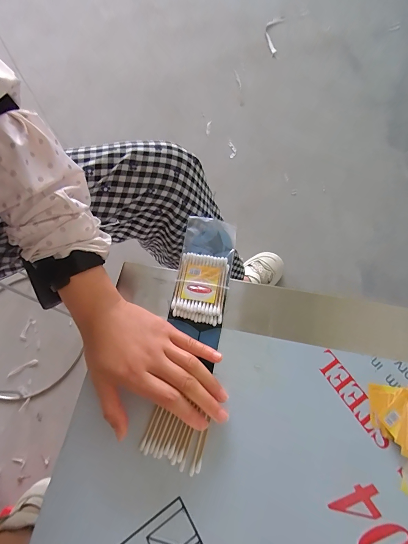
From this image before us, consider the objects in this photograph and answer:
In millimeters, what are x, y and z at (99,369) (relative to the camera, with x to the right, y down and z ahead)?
(-98, 92, 265)

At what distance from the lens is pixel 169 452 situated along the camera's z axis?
10.50 inches

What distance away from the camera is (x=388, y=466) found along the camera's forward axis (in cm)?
25.5

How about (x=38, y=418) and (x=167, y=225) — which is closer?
(x=167, y=225)

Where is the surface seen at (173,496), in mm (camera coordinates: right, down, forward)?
(-28, 207, 258)

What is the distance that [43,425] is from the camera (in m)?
0.694

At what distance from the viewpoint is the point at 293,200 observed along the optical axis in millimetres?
897

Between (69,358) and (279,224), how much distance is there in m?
0.769

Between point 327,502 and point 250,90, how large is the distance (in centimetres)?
119.8

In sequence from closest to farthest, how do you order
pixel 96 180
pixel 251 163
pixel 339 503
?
pixel 339 503 < pixel 96 180 < pixel 251 163

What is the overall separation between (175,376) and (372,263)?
0.828 m

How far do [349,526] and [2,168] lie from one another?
42.2 cm

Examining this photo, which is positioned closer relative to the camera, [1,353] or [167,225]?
[167,225]

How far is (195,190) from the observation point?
15.87 inches

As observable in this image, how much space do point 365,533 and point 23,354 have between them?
2.699 feet

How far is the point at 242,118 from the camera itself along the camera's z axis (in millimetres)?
1060

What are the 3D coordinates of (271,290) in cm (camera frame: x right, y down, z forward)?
(7.7, 2.1, 32.2)

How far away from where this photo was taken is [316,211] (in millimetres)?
863

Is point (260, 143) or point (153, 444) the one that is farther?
point (260, 143)

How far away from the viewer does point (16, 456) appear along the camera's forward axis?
0.679 meters

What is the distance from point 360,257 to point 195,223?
720 mm

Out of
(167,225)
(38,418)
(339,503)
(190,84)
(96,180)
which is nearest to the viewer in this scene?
(339,503)

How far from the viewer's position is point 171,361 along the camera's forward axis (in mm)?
269
